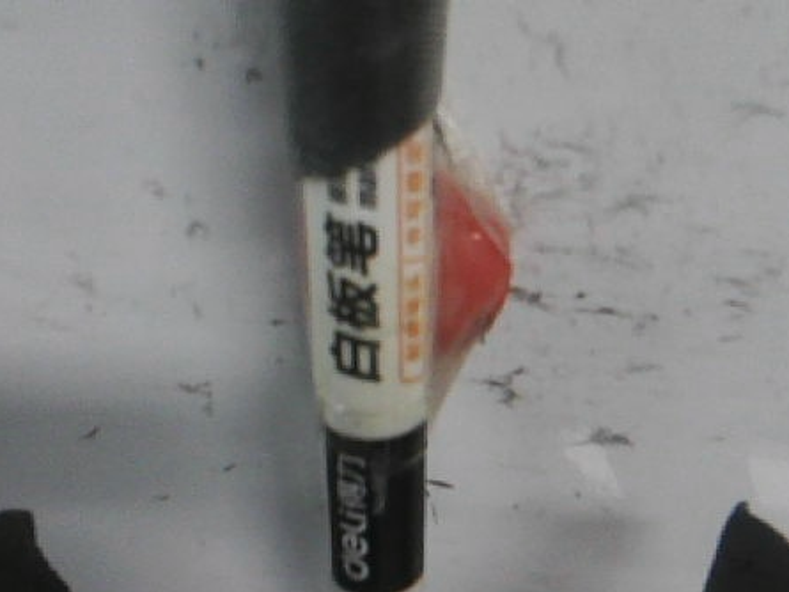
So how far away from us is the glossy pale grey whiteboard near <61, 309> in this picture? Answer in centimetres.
It's about 13.6 centimetres away.

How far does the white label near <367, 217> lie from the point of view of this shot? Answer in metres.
The white label near <367, 217> sits about 0.097 metres away.

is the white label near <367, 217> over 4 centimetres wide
no

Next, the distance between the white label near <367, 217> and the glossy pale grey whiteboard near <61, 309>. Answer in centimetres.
roughly 6.3 centimetres

